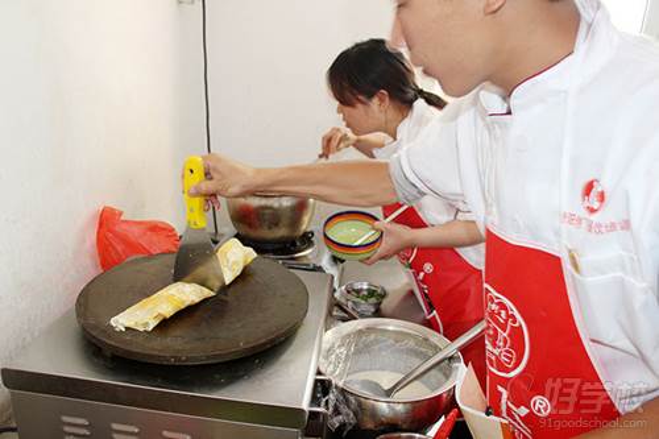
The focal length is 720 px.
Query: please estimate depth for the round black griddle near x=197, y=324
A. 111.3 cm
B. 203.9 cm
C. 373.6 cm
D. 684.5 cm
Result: A
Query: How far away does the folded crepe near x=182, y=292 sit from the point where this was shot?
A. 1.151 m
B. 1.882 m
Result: A
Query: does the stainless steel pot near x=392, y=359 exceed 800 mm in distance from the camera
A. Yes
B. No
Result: A
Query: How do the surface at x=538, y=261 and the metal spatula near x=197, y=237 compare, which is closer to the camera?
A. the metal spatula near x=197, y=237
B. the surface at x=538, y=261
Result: B
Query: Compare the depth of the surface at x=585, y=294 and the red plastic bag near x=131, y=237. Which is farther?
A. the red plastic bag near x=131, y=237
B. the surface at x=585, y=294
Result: A
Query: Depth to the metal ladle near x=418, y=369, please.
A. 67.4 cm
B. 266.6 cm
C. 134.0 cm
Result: C
